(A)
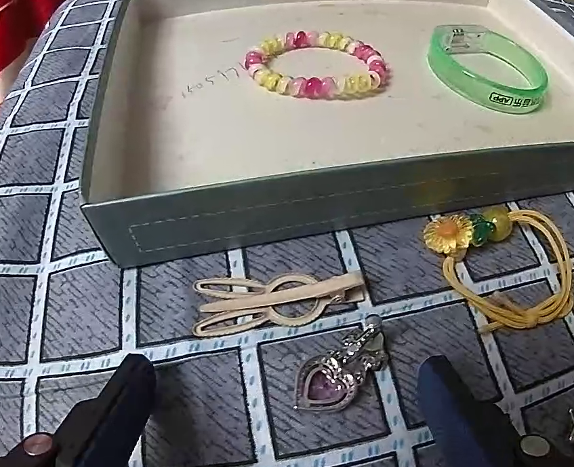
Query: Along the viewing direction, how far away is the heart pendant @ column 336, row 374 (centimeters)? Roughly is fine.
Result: 12cm
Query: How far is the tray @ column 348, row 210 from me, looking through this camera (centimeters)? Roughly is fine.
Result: 14cm
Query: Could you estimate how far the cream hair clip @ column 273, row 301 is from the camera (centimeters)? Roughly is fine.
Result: 13cm
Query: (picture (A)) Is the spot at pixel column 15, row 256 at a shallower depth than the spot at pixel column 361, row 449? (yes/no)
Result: No
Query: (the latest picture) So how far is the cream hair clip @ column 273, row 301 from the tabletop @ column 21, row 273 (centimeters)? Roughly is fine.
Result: 10cm
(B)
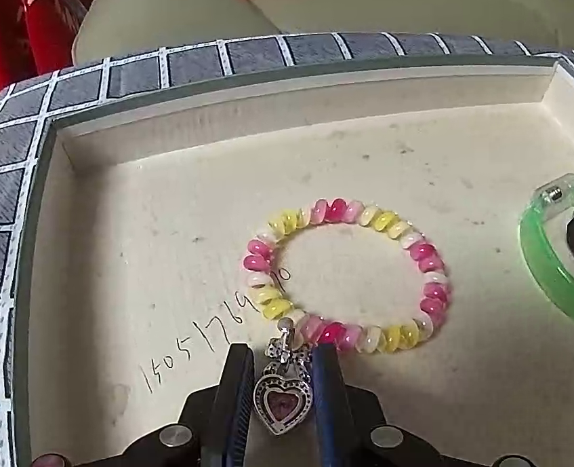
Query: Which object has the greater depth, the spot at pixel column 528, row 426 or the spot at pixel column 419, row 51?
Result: The spot at pixel column 419, row 51
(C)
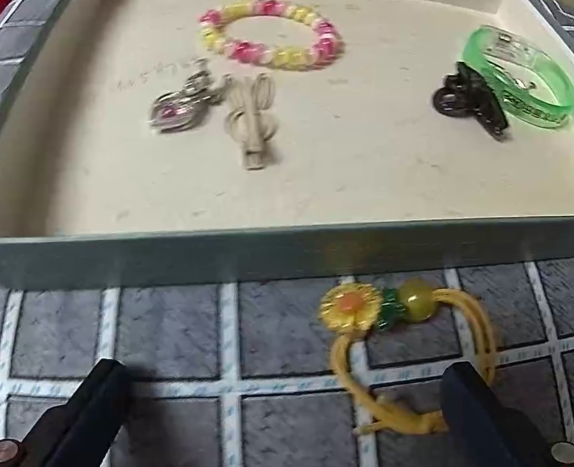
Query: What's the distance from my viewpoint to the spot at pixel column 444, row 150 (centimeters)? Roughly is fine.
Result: 17cm
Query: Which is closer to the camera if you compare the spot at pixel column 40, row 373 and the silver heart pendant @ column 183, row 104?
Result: The spot at pixel column 40, row 373
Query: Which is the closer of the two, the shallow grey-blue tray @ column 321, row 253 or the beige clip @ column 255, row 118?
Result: The shallow grey-blue tray
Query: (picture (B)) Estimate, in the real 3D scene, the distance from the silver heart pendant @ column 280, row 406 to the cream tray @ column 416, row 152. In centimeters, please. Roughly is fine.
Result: 13cm
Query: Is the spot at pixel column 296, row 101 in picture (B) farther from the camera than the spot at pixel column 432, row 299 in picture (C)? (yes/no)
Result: Yes
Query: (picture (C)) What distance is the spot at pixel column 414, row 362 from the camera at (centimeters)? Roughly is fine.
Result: 12cm
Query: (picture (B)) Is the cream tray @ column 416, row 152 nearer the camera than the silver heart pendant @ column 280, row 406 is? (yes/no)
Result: No
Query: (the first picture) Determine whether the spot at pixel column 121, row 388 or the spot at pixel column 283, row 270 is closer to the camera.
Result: The spot at pixel column 121, row 388
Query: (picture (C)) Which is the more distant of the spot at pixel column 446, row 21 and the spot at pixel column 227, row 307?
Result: The spot at pixel column 446, row 21
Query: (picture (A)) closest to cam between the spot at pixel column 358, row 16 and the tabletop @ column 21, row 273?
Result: The tabletop @ column 21, row 273
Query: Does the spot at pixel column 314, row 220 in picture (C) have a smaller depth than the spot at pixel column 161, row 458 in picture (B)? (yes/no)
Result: No
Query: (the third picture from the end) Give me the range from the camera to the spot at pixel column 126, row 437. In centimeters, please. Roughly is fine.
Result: 8cm
